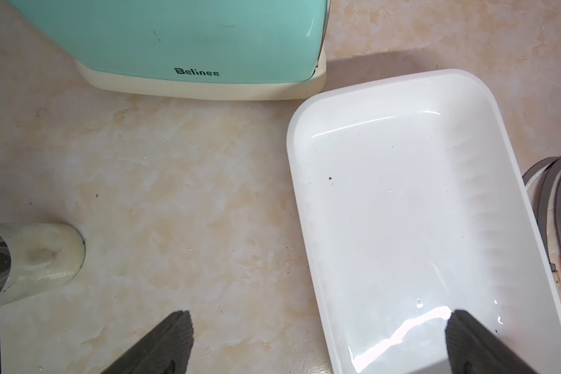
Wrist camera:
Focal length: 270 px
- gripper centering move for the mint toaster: left by 11.4 cm; up by 9.9 cm
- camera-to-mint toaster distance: 19.8 cm
